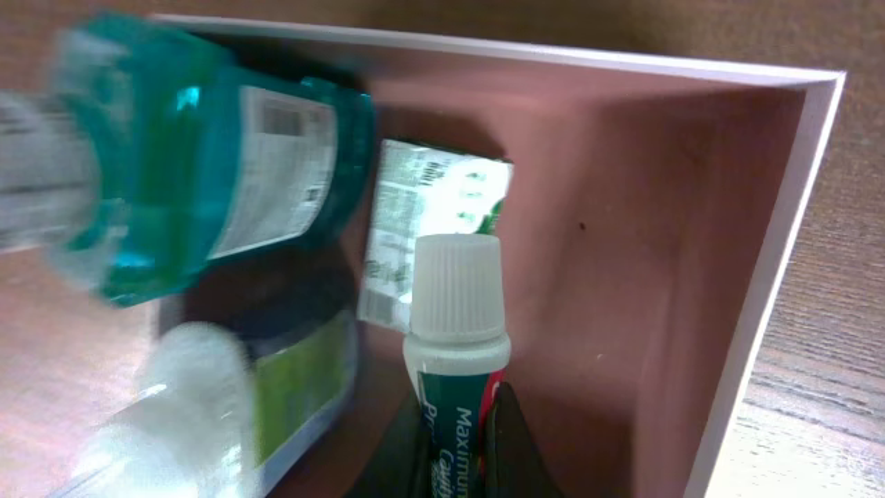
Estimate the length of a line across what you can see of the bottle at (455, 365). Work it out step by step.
Actual span ≈ 1.8 cm
Edge pixels: (407, 365), (505, 365)
Span in the image = 505 - 407 = 98 px
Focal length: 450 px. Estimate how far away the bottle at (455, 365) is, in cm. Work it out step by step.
Distance = focal length × actual span / span in the image = 450 × 1.8 / 98 = 8.3 cm
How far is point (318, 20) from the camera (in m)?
0.228
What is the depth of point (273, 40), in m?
0.149
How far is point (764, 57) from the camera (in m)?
0.178
